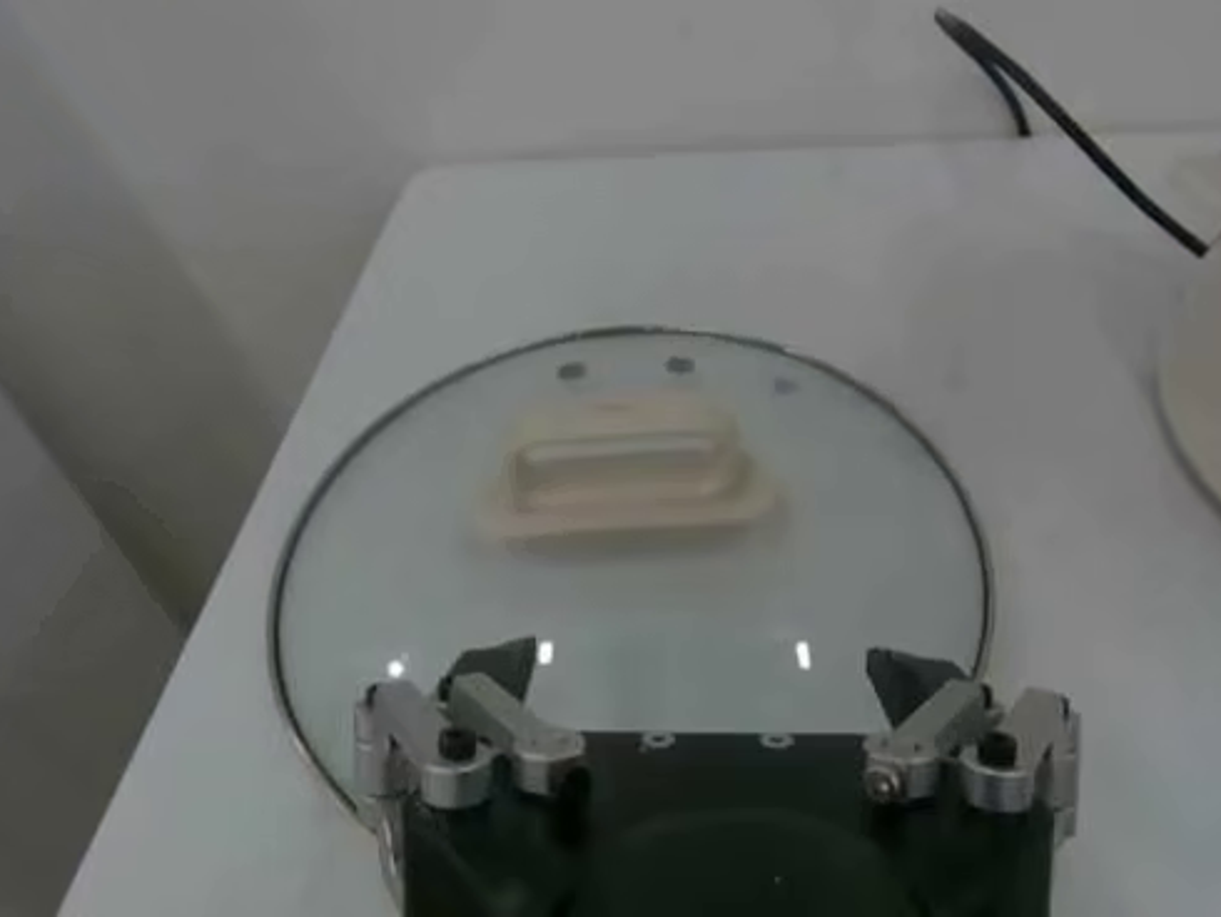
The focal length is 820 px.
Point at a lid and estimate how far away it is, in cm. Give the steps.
Location: (708, 619)
Edge pixels: (275, 593), (961, 500)
Size in pixels = √((961 - 275)² + (593 - 500)²) = 692 px
True size ≈ 28.3 cm
Depth = focal length · true size / size in pixels = 820 · 28.3 / 692 = 33.5 cm
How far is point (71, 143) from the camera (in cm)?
57.9
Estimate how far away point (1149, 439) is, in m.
0.372
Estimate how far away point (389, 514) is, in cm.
35.1
